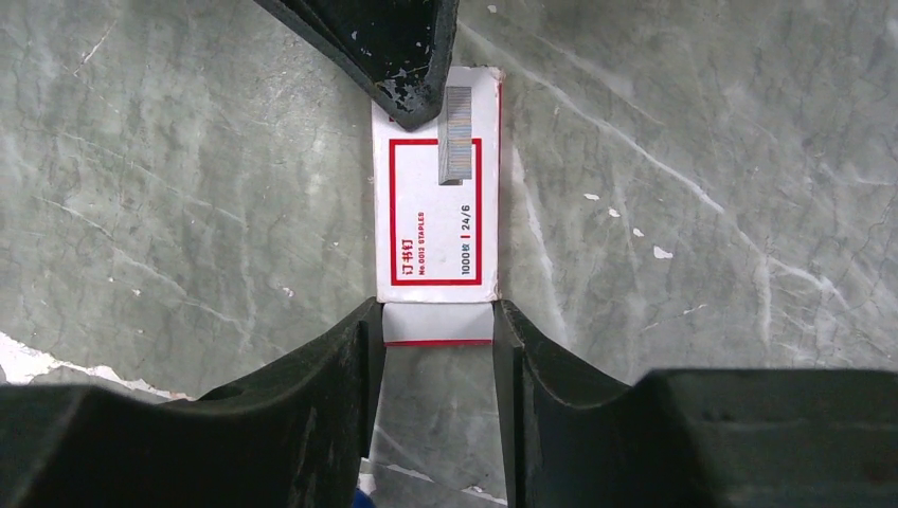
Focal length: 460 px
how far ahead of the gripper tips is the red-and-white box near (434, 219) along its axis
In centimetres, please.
To be level with the red-and-white box near (434, 219), the gripper must still advance 1.3 cm.
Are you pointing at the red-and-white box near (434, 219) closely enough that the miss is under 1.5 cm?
no
